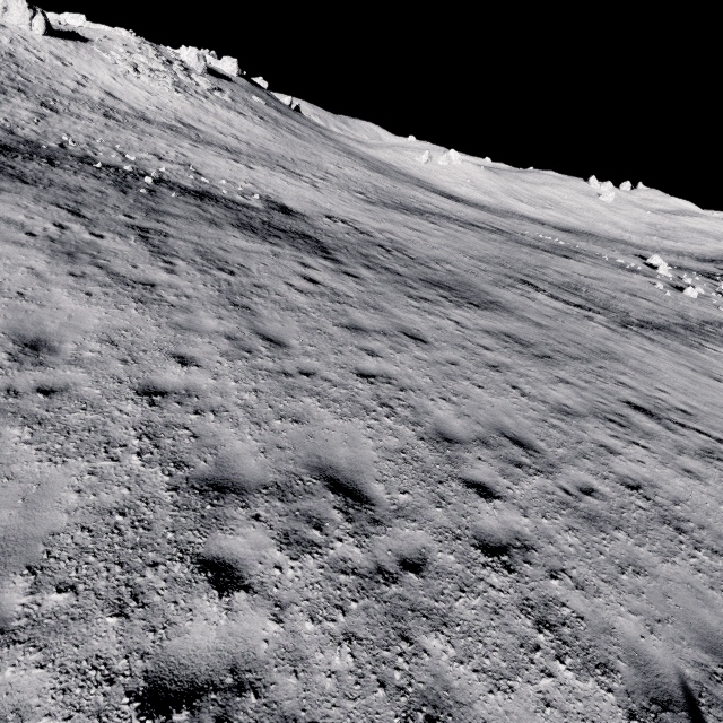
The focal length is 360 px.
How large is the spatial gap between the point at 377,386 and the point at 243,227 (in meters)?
10.2

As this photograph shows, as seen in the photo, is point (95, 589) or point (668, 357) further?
point (668, 357)

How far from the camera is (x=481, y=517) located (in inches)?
221

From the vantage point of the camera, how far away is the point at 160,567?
3.90m

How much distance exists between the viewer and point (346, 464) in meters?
5.77

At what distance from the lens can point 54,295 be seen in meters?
7.39

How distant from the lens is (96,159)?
55.0 ft

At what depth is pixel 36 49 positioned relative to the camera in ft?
98.9

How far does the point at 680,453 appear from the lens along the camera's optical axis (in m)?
8.88

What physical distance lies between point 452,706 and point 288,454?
11.5ft

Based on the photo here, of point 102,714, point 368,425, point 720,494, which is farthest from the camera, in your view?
point 720,494

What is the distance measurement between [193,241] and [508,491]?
11.6 m

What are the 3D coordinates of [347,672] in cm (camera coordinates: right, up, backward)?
(-14, -308, -357)

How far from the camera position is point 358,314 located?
416 inches

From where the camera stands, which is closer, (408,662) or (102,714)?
(102,714)

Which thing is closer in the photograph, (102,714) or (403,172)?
(102,714)

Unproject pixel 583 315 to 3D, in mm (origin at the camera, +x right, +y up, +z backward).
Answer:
(10401, 2144, -16938)

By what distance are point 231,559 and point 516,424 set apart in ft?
20.8

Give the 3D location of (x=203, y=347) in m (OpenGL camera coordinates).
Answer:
(-3.19, 0.29, -7.31)

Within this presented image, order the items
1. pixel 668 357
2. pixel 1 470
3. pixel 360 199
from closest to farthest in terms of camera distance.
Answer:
pixel 1 470, pixel 668 357, pixel 360 199

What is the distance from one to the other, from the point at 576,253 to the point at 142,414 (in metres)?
38.8

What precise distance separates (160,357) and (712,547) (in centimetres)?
1054

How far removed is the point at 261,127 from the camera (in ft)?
136
